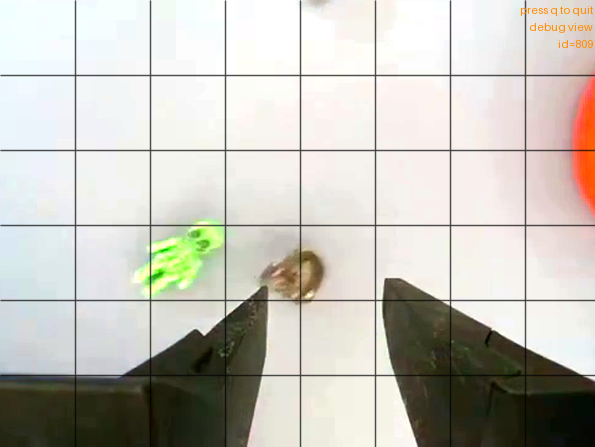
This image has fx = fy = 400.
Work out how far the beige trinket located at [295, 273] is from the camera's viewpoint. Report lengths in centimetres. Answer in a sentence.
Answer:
The camera is separated from the beige trinket located at [295, 273] by 15.3 centimetres.
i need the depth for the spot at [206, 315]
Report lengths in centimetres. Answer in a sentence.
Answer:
From the viewpoint of this photo, the spot at [206, 315] is 15.8 centimetres away.
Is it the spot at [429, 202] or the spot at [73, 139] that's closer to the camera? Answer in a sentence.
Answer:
Of the spot at [429, 202] and the spot at [73, 139], the one in front from the camera's view is the spot at [73, 139].
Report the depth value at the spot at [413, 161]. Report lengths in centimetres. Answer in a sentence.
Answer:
The spot at [413, 161] lies at roughly 16.7 centimetres from the camera.
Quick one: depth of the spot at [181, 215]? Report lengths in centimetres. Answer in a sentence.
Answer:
Looking through the camera, the spot at [181, 215] is about 15.1 centimetres away.
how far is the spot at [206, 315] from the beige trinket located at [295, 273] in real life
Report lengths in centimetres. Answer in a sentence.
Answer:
As the crow flies, the beige trinket located at [295, 273] to the spot at [206, 315] is 4.0 centimetres.
